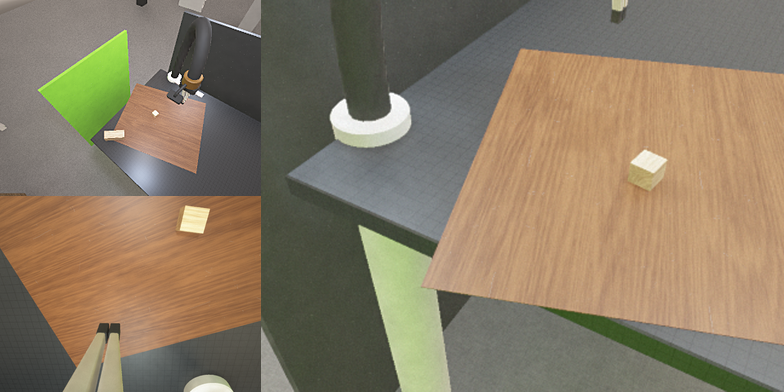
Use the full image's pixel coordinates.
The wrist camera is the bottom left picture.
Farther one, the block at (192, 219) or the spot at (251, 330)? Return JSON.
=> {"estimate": "spot at (251, 330)"}
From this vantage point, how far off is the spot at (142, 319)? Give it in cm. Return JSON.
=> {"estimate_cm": 26.9}
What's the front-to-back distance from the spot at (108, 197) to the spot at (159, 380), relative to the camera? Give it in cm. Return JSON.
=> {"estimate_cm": 11.4}
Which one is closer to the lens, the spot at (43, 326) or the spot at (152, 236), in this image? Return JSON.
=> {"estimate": "spot at (152, 236)"}
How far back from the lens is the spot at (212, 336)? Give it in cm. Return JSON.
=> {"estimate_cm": 27.7}
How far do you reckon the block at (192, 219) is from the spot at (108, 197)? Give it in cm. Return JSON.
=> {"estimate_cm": 10.9}
